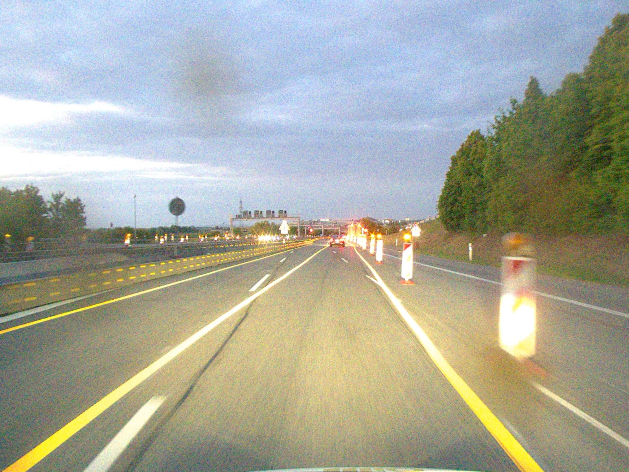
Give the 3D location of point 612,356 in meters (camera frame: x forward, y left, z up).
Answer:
(8.03, -3.83, -1.47)

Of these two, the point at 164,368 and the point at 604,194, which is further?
the point at 604,194

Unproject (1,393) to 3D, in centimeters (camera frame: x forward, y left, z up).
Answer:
(610, 294, -141)

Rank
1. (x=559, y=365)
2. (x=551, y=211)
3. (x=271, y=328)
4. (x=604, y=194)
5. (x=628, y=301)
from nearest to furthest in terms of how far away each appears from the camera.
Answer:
(x=559, y=365)
(x=271, y=328)
(x=628, y=301)
(x=604, y=194)
(x=551, y=211)

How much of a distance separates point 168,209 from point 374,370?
73.0ft

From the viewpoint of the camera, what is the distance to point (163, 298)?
49.1 feet

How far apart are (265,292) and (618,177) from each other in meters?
25.2

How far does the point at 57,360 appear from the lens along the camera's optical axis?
7.72 meters

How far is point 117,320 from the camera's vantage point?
36.6 feet

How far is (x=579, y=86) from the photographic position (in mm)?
36806

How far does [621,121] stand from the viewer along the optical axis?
30508 millimetres

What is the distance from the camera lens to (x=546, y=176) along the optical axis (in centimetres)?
3921

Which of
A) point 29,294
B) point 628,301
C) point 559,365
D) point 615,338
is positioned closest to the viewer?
point 559,365

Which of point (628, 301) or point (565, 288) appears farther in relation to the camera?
point (565, 288)

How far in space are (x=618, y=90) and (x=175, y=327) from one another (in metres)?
25.3

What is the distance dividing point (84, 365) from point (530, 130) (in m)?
42.1

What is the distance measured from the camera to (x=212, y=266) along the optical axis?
29.0 m

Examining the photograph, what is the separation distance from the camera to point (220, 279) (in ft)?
70.2

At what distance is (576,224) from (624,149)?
4624 millimetres

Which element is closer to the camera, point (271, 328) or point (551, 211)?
point (271, 328)

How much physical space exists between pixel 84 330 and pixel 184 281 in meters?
10.3

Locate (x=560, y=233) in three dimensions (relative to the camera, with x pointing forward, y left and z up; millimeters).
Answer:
(36949, -14532, 134)

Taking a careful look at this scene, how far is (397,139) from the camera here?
20.0m
